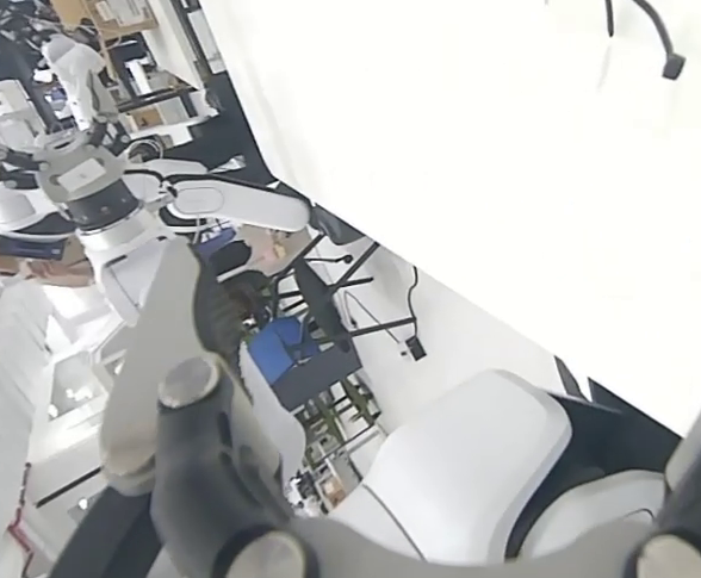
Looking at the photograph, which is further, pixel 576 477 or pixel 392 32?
pixel 576 477

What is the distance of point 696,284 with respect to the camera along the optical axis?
0.594 feet

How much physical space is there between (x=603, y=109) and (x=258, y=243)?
10.850 ft

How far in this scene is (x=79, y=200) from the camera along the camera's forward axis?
2.120 feet

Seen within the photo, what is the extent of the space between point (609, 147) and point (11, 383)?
264.46 inches

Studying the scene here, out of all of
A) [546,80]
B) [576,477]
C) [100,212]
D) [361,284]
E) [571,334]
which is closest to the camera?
[546,80]

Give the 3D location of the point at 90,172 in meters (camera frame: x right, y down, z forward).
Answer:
(-0.261, -0.129, 0.637)

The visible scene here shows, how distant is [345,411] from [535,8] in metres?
5.907

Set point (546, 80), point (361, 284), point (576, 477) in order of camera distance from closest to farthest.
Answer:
point (546, 80) < point (576, 477) < point (361, 284)

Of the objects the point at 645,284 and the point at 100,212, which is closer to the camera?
the point at 645,284

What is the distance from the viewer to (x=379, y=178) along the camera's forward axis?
0.439 m

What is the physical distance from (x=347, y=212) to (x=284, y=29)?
0.188 meters

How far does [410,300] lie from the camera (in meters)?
3.128

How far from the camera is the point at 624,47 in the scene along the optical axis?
0.159 m

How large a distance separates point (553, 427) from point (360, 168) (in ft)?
1.080

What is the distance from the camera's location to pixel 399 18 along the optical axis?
0.952 feet

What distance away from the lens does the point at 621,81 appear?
6.60 inches

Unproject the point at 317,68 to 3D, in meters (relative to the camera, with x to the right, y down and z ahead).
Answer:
(-0.022, -0.186, 0.448)

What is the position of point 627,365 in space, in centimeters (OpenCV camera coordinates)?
(14.0, 3.9, 25.0)

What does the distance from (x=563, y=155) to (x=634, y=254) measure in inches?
2.09

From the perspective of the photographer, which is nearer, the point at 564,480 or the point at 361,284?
the point at 564,480

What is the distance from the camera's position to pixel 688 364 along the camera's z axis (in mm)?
208

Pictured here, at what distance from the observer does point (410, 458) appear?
582 millimetres
